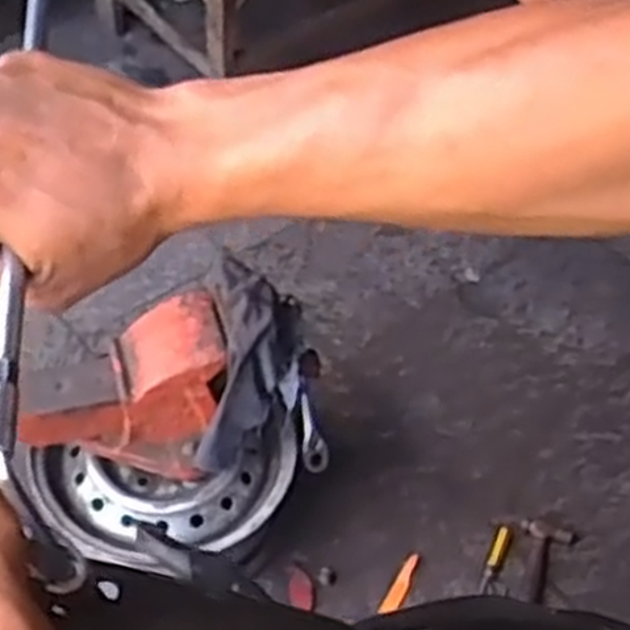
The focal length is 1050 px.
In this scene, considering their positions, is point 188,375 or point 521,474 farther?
point 521,474

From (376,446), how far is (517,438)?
0.224 metres

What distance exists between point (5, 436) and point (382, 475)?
119.0cm

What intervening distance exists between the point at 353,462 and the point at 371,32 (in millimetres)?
857

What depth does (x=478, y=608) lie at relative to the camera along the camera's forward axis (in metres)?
0.671

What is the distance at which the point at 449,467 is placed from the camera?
5.075 feet

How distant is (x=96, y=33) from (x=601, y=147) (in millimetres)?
1830

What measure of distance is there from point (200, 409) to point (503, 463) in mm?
497

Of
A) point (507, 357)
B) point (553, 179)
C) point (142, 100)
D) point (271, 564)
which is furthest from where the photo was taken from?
point (507, 357)

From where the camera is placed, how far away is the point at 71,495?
1.379 meters

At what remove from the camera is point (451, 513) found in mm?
1505

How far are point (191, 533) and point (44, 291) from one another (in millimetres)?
970

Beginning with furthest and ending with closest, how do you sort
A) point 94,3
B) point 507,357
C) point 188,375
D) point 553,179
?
point 94,3 > point 507,357 > point 188,375 > point 553,179

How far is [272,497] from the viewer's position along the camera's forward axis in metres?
1.380

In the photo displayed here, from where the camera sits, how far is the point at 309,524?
57.83 inches

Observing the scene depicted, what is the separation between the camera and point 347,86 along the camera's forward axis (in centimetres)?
40.5

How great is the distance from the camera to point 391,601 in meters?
1.435

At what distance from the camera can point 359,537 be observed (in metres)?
1.474

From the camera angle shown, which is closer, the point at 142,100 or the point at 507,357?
the point at 142,100

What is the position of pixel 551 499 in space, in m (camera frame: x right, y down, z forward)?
(0.354, 0.275, 1.538)

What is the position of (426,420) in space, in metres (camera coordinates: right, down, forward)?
(0.175, 0.164, 1.628)

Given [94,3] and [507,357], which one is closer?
[507,357]

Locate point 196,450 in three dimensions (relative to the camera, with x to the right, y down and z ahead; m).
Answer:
(-0.152, 0.175, 1.353)
